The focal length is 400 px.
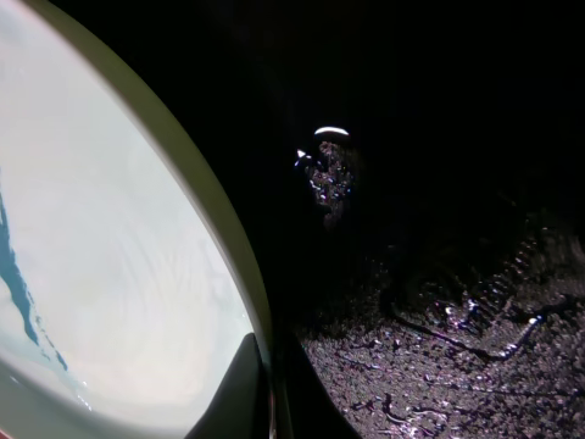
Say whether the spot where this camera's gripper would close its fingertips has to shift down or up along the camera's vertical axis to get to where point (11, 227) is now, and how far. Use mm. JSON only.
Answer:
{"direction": "up", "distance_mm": 32}

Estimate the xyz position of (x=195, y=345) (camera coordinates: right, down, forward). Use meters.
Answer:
(-0.029, 0.037, 0.114)

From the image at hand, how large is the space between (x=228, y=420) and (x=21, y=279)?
0.117m

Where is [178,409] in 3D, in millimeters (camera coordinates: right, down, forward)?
(-39, 64, 131)

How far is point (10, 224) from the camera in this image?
122mm

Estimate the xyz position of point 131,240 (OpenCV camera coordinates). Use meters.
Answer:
(-0.045, 0.006, 0.106)

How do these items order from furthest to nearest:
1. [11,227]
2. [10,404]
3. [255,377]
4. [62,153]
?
[10,404], [11,227], [62,153], [255,377]

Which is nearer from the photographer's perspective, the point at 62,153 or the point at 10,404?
the point at 62,153

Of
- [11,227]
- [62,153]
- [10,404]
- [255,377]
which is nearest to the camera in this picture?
[255,377]

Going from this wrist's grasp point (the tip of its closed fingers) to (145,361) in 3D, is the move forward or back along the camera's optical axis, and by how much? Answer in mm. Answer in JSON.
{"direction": "forward", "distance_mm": 32}

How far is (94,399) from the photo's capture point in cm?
14.7

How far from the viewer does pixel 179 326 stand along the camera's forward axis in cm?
11.3

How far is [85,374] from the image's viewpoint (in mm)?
143

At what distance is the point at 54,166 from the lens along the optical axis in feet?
0.337

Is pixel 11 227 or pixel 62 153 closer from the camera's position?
pixel 62 153

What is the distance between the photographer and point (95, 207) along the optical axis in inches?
4.15

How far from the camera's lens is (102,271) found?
4.57 inches

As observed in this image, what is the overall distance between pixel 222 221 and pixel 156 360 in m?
0.067

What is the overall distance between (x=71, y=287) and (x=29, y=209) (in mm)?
29

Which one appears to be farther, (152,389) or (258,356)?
(152,389)

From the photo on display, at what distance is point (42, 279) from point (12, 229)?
0.064 feet

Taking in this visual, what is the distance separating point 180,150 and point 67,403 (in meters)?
0.133

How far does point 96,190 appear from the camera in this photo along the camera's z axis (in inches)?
4.01

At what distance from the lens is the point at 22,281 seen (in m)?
0.133

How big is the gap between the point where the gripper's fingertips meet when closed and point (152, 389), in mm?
59

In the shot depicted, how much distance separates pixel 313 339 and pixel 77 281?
0.078 meters

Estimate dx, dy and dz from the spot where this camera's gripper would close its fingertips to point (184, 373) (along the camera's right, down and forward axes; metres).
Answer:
(-0.026, 0.014, 0.027)
